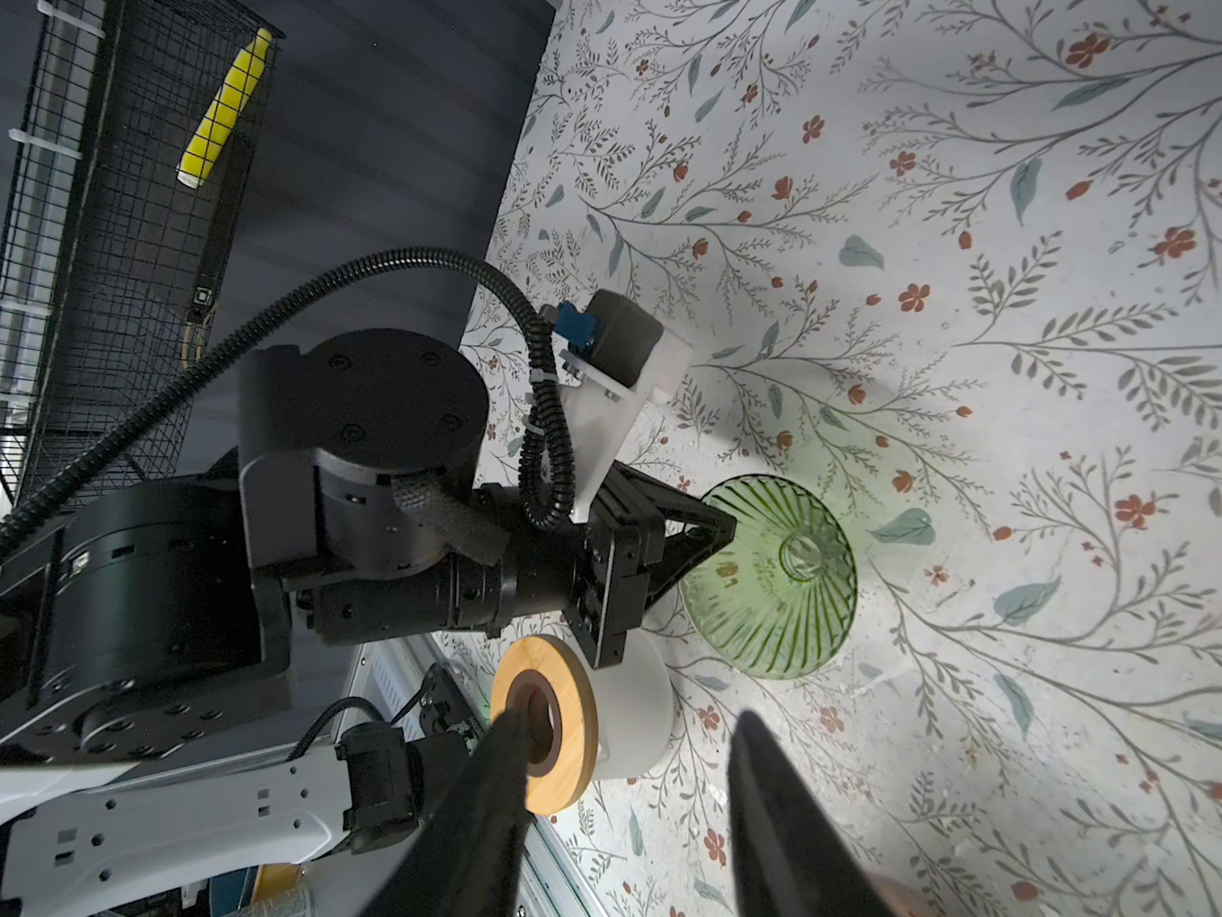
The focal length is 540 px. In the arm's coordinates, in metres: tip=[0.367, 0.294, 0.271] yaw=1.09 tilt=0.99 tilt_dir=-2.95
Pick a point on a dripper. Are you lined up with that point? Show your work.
Dripper: pixel (769, 578)
Going straight down, the gripper lands at: (966, 630)
Gap right in the image ~ -0.080 m
Gap up in the image ~ 0.025 m
Image right, in the arm's axes = (cos(yaw), sin(yaw)) = (cos(1.09), sin(1.09)) = (0.462, 0.887)
Image up, in the arm's axes = (-sin(yaw), cos(yaw)) = (-0.887, 0.462)
Move = gap right * image right + gap up * image up = -0.080 * (0.462, 0.887) + 0.025 * (-0.887, 0.462) = (-0.059, -0.059) m
Goal = tip + move = (0.367, 0.294) + (-0.059, -0.059) = (0.308, 0.235) m
Length of the move = sqrt((-0.059)**2 + (-0.059)**2) = 0.083 m
Lined up (within 0.02 m)? 0.083 >= 0.02, so no
